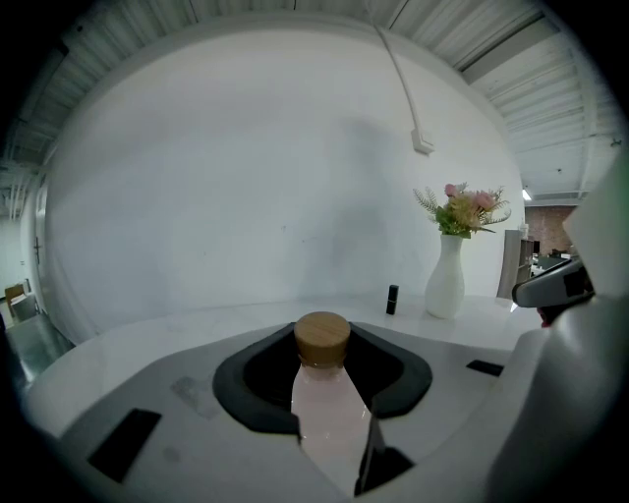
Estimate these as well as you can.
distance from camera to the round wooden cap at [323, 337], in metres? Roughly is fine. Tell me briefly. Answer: The round wooden cap at [323, 337] appears at a camera distance of 0.08 metres.
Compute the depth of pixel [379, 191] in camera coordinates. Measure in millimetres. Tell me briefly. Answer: Seen from the camera, pixel [379, 191] lies at a depth of 438 millimetres.
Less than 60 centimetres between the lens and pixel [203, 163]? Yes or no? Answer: Yes.
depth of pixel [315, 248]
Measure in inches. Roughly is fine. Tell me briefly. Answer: The distance between the lens and pixel [315, 248] is 17 inches.
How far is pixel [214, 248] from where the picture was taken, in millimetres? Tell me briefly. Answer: Along the camera's viewing axis, pixel [214, 248] is 373 millimetres out.
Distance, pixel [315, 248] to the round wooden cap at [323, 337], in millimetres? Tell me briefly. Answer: The distance separating pixel [315, 248] and the round wooden cap at [323, 337] is roughly 349 millimetres.
